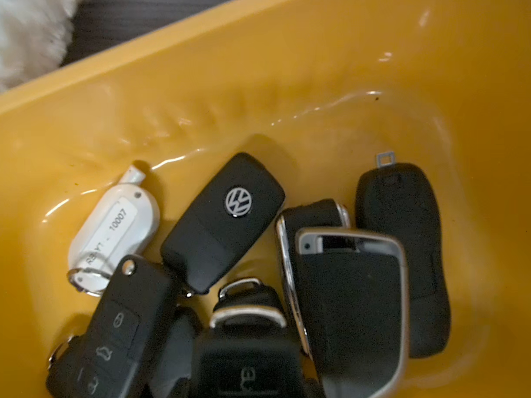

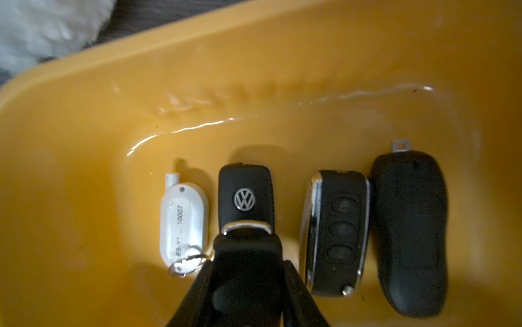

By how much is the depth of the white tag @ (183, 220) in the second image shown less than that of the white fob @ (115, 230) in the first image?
0.9 inches.
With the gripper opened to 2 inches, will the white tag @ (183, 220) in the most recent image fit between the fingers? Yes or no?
Yes.
